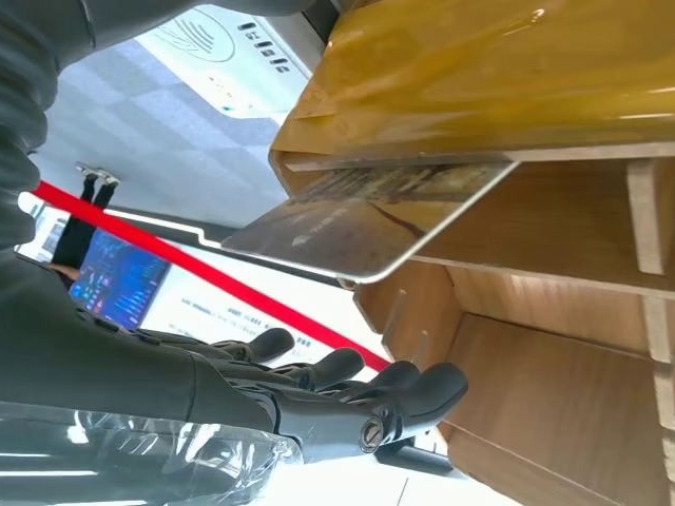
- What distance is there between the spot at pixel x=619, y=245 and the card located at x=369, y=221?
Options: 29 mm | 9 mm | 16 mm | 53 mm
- 53 mm
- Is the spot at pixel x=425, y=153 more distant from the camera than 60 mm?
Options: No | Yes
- Yes
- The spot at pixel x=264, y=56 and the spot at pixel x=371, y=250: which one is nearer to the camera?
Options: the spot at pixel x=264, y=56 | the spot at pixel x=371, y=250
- the spot at pixel x=371, y=250
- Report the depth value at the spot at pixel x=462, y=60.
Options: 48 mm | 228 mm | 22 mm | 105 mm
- 105 mm
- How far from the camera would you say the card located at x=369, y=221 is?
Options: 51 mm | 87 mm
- 87 mm
